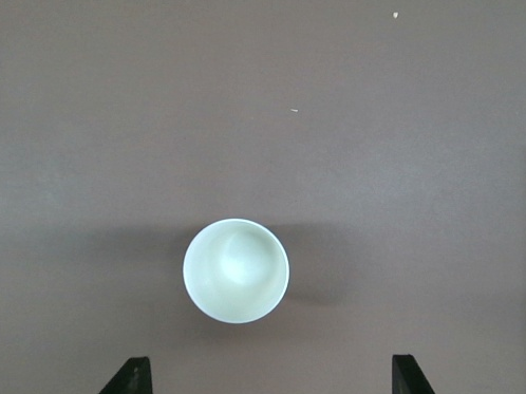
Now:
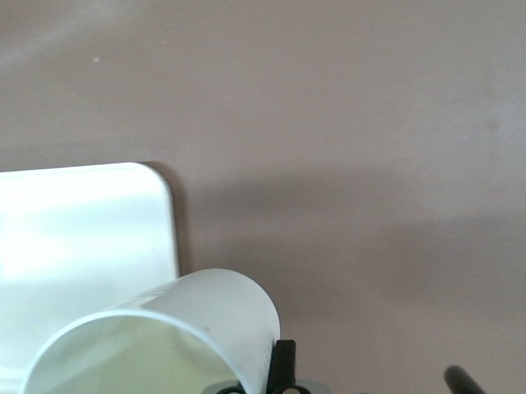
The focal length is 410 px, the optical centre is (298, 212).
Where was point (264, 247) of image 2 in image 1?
[29, 225]
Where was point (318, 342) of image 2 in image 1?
[64, 310]
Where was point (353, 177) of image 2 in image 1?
[107, 174]
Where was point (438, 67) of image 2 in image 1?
[179, 98]
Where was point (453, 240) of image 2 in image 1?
[178, 232]
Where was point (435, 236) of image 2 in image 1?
[165, 227]
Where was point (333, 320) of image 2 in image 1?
[78, 292]
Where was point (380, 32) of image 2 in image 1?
[140, 65]
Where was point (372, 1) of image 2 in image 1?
[136, 42]
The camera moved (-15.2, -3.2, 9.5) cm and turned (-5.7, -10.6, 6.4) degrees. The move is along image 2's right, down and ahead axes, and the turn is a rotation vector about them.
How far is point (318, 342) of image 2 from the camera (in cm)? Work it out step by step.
In image 1: (64, 310)
Lens distortion: small
Without the rotation = (64, 310) rotated by (5.7, 10.6, -6.4) degrees = (168, 281)
Shift in x = 168 - 318 = -150 px
Pixels from centre = 168 - 298 = -130 px
Depth = (focal length * move right - pixels from centre * move ahead) / shift = (410 * (-15.2) - (-130) * 9.5) / (-150) = (-6232 - (-1235)) / (-150) = -4997 / (-150) = 33.3 cm
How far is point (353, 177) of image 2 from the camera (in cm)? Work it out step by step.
In image 1: (107, 174)
Lens distortion: small
Without the rotation = (107, 174) rotated by (5.7, 10.6, -6.4) degrees = (186, 153)
Shift in x = 186 - 353 = -167 px
Pixels from centre = 186 - 298 = -112 px
Depth = (focal length * move right - pixels from centre * move ahead) / shift = (410 * (-15.2) - (-112) * 9.5) / (-167) = (-6232 - (-1064)) / (-167) = -5168 / (-167) = 30.9 cm
